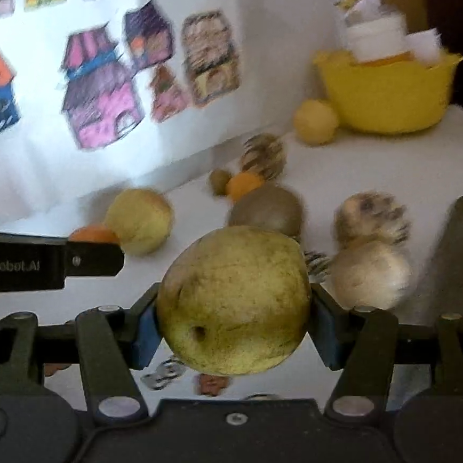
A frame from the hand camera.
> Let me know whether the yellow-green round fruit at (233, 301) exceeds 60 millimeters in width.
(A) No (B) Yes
(A)
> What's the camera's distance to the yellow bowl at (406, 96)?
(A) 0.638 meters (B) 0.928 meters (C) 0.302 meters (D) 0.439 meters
(D)
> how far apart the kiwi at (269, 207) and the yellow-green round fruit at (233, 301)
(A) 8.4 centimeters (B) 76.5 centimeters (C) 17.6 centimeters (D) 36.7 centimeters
(C)
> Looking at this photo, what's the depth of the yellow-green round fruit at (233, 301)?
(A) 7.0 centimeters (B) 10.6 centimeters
(B)
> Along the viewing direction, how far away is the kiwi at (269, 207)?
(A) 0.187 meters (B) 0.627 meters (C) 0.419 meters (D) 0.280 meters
(D)
